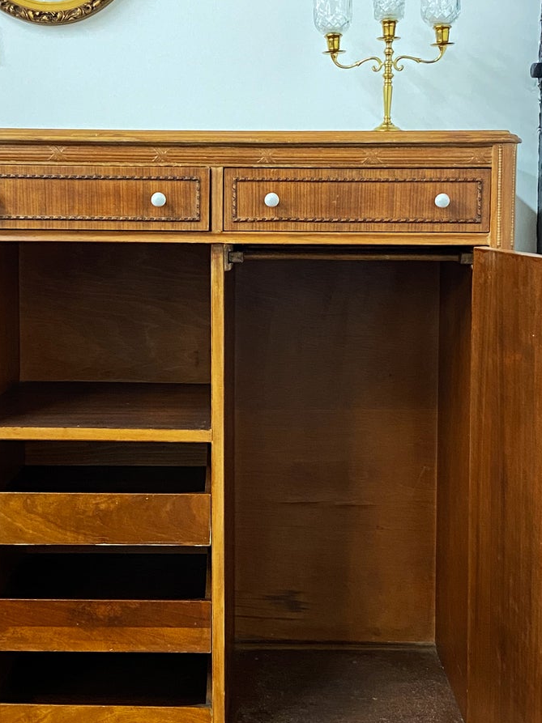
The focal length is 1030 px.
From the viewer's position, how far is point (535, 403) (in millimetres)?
1469

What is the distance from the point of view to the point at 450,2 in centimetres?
188

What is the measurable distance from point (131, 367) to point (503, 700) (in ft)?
3.40

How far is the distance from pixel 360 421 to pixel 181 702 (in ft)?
2.32

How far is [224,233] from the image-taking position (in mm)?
1696

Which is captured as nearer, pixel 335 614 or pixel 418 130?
pixel 418 130

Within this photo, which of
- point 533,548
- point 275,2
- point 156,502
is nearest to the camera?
point 533,548

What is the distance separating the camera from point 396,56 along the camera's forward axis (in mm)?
2121

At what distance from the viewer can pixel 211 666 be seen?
1.91 metres

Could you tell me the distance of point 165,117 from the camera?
84.7 inches

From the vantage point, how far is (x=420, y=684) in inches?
82.0

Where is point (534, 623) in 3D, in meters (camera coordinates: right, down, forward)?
(0.37, 0.37, 1.48)

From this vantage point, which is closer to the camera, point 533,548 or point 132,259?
point 533,548

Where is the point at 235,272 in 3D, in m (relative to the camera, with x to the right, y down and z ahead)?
(-0.07, -0.18, 2.02)

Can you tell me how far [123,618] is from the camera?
1.78 m

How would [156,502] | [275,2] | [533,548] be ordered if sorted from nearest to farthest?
[533,548]
[156,502]
[275,2]

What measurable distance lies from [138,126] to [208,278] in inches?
14.0

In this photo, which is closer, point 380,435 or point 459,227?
point 459,227

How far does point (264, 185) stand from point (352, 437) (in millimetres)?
762

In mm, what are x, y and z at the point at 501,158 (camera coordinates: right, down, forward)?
(375, -332, 1677)

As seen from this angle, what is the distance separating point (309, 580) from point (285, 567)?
0.20 feet

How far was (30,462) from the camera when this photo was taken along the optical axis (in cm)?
221

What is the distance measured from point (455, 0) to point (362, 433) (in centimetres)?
92
